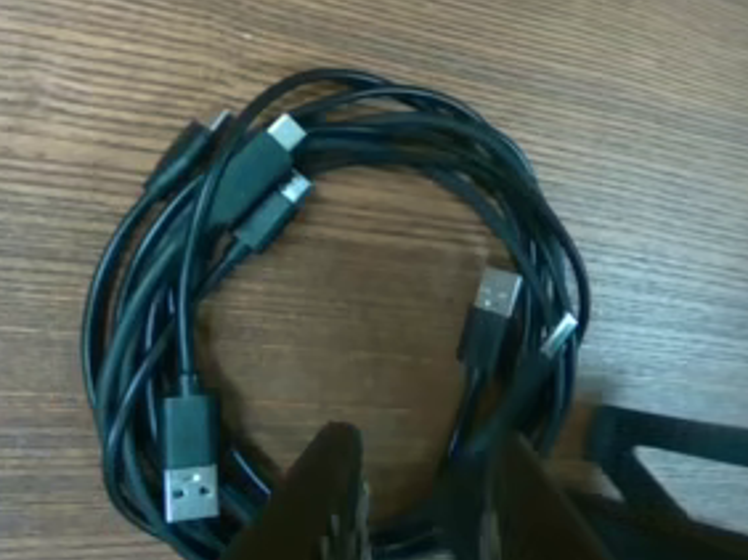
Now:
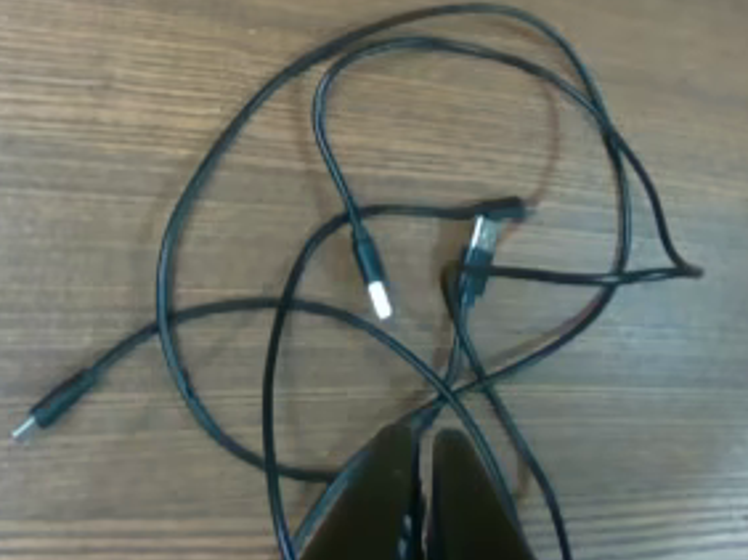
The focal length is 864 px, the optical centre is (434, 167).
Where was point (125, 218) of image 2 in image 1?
[39, 294]
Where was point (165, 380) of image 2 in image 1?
[75, 519]
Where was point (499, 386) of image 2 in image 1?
hidden
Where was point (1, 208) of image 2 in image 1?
out of view
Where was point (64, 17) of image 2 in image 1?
out of view
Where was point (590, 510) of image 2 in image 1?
out of view
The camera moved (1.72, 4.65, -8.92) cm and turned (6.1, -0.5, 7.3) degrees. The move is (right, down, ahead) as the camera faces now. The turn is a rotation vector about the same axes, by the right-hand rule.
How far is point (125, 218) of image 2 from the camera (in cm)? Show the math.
Same point in image 1: (39, 294)
Lens distortion: small
With the camera's turn undone = (39, 294) rotated by (-6.1, 0.5, -7.3) degrees = (64, 439)
Disparity in y = 439 - 218 = 221 px
Pixels from centre = 439 - 167 = 272 px
Depth = (focal length * move down - pixels from centre * move ahead) / disparity = (864 * 4.65 - 272 * (-8.92)) / 221 = (4017.6 - (-2426.24)) / 221 = 6443.84 / 221 = 29.2 cm
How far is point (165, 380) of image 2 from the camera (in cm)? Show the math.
Same point in image 1: (75, 519)
Lens distortion: small
With the camera's turn undone = (75, 519) rotated by (-6.1, 0.5, -7.3) degrees = (121, 675)
Disparity in y = 675 - 380 = 295 px
Pixels from centre = 675 - 167 = 508 px
Depth = (focal length * move down - pixels from centre * move ahead) / disparity = (864 * 4.65 - 508 * (-8.92)) / 295 = (4017.6 - (-4531.36)) / 295 = 8548.96 / 295 = 29.0 cm
